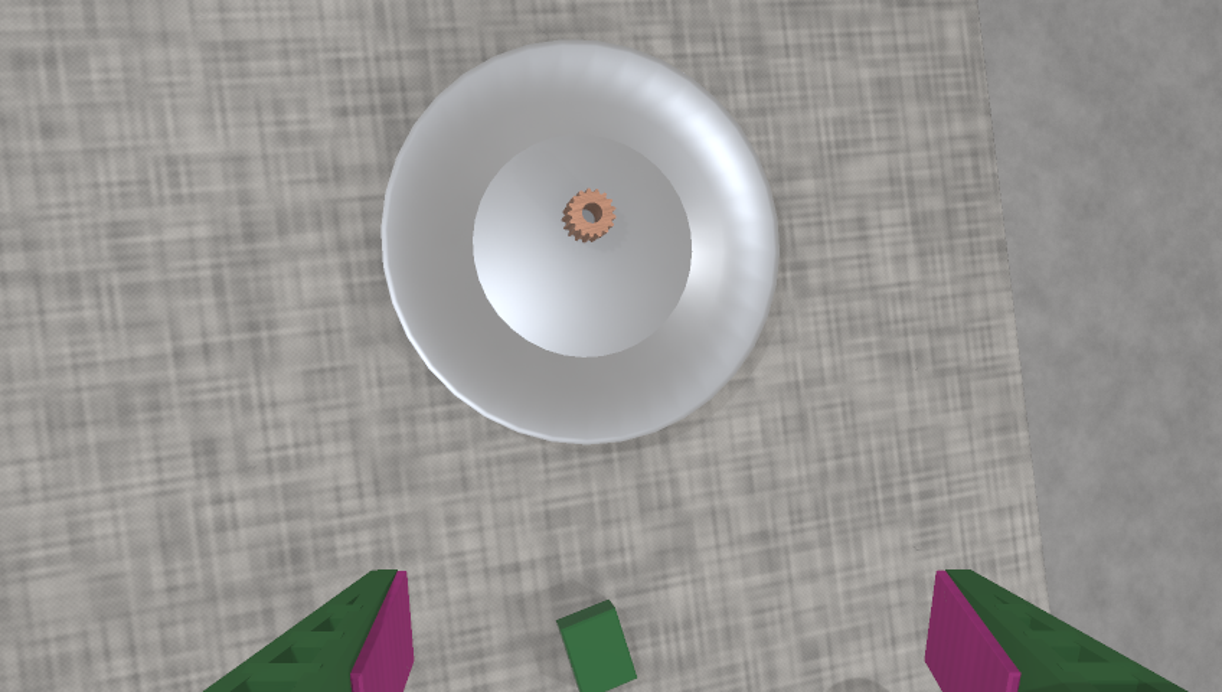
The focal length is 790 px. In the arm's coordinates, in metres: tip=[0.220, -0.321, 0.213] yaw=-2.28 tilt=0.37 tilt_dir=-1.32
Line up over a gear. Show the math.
Gear: at (598, 214)
Going straight down, the gripper lands at: (504, 437)
Error right in the image ~ 0.047 m
Error up in the image ~ 0.117 m
Image right, in the arm's axes = (cos(yaw), sin(yaw)) = (cos(-2.28), sin(-2.28)) = (-0.651, -0.759)
Image up, in the arm's axes = (-sin(yaw), cos(yaw)) = (0.759, -0.651)
Move = error right * image right + error up * image up = 0.047 * (-0.651, -0.759) + 0.117 * (0.759, -0.651) = (0.058, -0.112) m
New position = tip + move = (0.220, -0.321) + (0.058, -0.112) = (0.278, -0.433) m
Distance to move = sqrt(0.058**2 + (-0.112)**2) = 0.126 m
Lined up before the move (within 0.02 m)? 0.126 >= 0.02, so no
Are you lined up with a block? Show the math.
Block: at (597, 648)
Going straight down, the gripper lands at: (504, 437)
Error right in the image ~ 0.046 m
Error up in the image ~ -0.108 m
Image right, in the arm's axes = (cos(yaw), sin(yaw)) = (cos(-2.28), sin(-2.28)) = (-0.651, -0.759)
Image up, in the arm's axes = (-sin(yaw), cos(yaw)) = (0.759, -0.651)
Move = error right * image right + error up * image up = 0.046 * (-0.651, -0.759) + (-0.108) * (0.759, -0.651) = (-0.112, 0.035) m
New position = tip + move = (0.220, -0.321) + (-0.112, 0.035) = (0.108, -0.286) m
Distance to move = sqrt((-0.112)**2 + 0.035**2) = 0.117 m
Lined up (within 0.02 m)? 0.117 >= 0.02, so no
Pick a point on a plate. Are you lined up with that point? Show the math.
Plate: at (555, 294)
Going straight down, the gripper lands at: (504, 437)
Error right in the image ~ 0.026 m
Error up in the image ~ 0.075 m
Image right, in the arm's axes = (cos(yaw), sin(yaw)) = (cos(-2.28), sin(-2.28)) = (-0.651, -0.759)
Image up, in the arm's axes = (-sin(yaw), cos(yaw)) = (0.759, -0.651)
Move = error right * image right + error up * image up = 0.026 * (-0.651, -0.759) + 0.075 * (0.759, -0.651) = (0.040, -0.069) m
New position = tip + move = (0.220, -0.321) + (0.040, -0.069) = (0.260, -0.390) m
Distance to move = sqrt(0.040**2 + (-0.069)**2) = 0.080 m
Lined up (within 0.02 m)? 0.080 >= 0.02, so no
